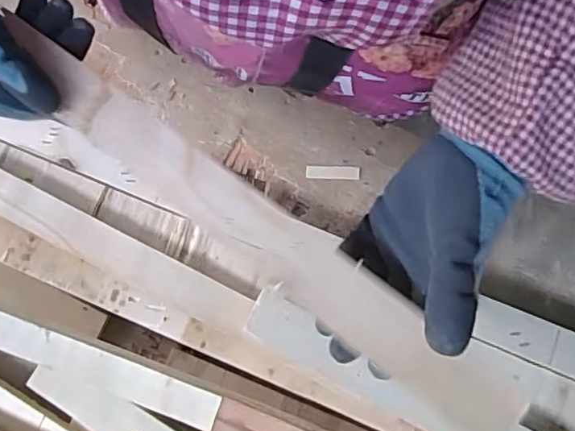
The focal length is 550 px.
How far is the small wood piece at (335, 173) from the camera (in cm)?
54.4
